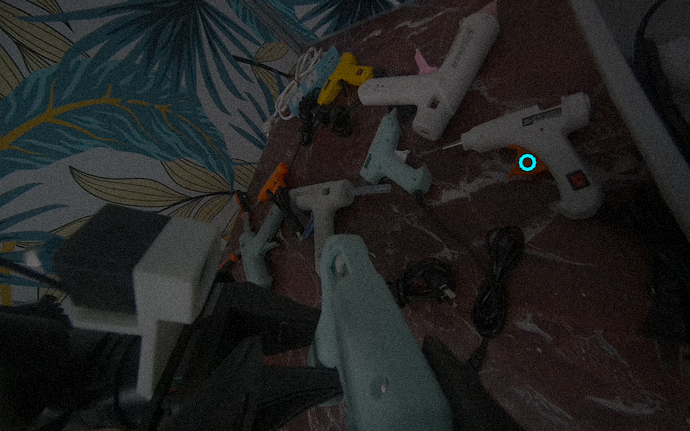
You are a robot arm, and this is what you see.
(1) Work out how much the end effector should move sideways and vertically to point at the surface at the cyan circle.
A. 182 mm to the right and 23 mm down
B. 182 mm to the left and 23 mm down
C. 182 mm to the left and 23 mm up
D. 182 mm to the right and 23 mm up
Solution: D. 182 mm to the right and 23 mm up
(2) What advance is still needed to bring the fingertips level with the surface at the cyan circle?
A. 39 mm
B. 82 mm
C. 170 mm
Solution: C. 170 mm
